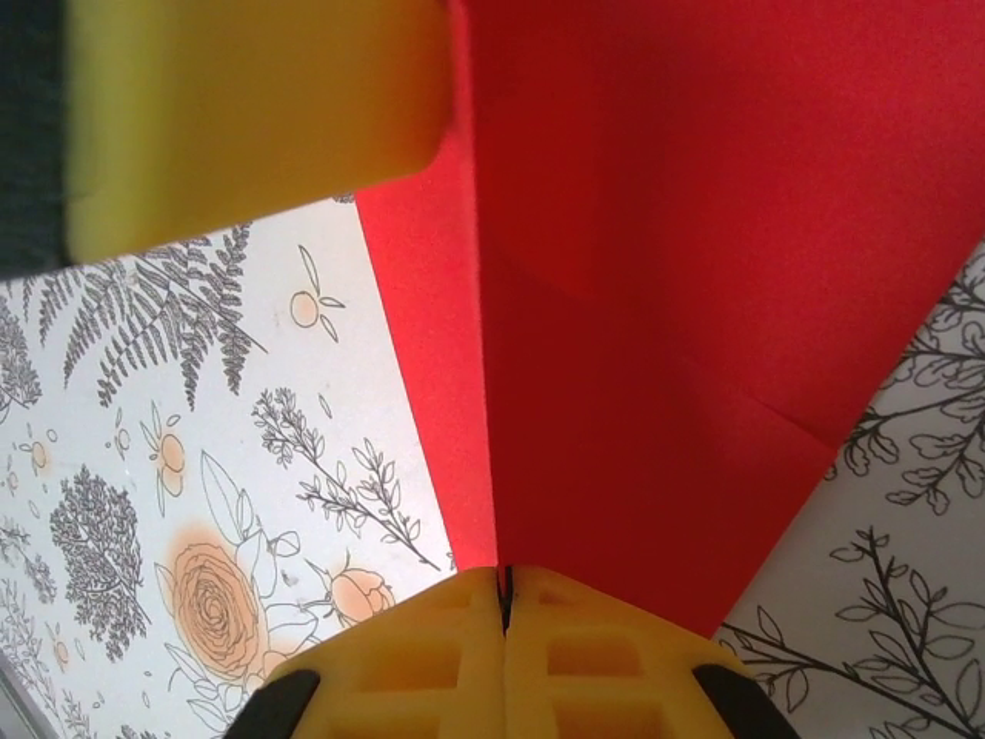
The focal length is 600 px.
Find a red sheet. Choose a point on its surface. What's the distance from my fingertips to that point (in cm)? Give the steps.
Where the fingertips would meet: pixel (504, 598), depth ≈ 9.3 cm
Red sheet: pixel (716, 203), depth ≈ 8.3 cm
Ahead = object depth - fingertip depth = 8.3 - 9.3 = -1.0 cm
Right of the fingertips ≈ 2.9 cm
Down from the fingertips ≈ -5.9 cm
Straight-line distance = sqrt(ahead^2 + right^2 + down^2) = sqrt((-1.0)^2 + 2.9^2 + (-5.9)^2) = 6.6 cm
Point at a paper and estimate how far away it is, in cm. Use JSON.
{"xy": [217, 493], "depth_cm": 15.5}
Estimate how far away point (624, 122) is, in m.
0.09
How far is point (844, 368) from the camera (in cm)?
7.9
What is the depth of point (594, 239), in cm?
9.2
